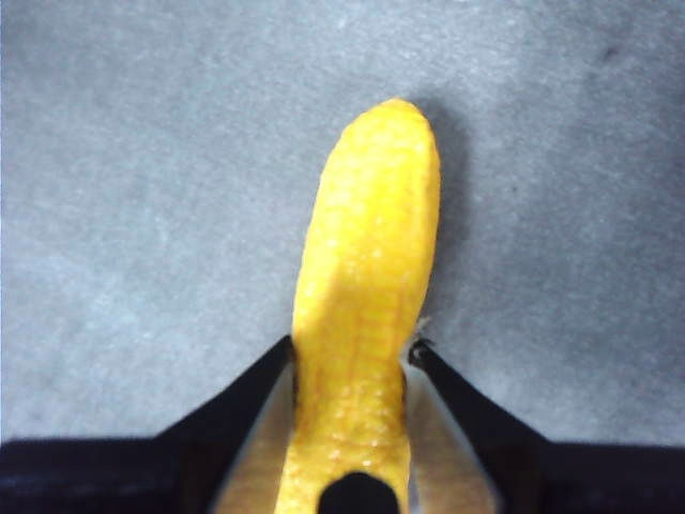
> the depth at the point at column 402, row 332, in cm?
11.8 cm or so.
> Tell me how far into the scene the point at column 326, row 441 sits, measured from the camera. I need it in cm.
About 11.5 cm from the camera.
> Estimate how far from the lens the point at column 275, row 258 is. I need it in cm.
Around 15.8 cm.
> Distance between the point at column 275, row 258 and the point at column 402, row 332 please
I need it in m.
Looks like 0.058 m.
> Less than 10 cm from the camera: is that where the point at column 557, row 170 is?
No.
